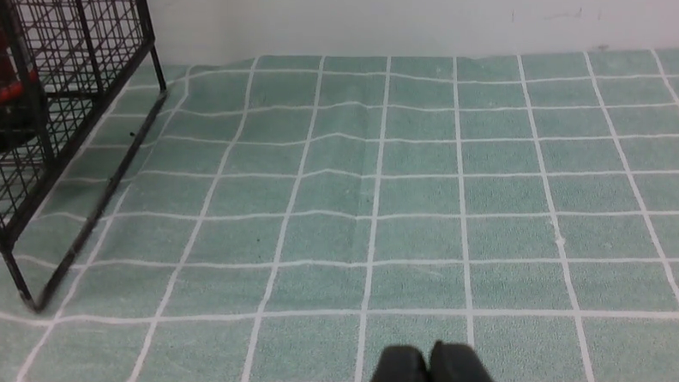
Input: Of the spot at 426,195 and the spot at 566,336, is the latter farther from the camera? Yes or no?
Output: no
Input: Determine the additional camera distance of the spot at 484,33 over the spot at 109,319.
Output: 18.4 centimeters
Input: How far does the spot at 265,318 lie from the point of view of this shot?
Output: 36.2 centimeters
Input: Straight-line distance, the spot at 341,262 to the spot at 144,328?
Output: 9.7 centimeters
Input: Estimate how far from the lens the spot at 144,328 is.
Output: 36.7 centimeters
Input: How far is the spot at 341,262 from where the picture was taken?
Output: 38.8 centimeters
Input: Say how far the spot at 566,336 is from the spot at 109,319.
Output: 21.0 centimeters
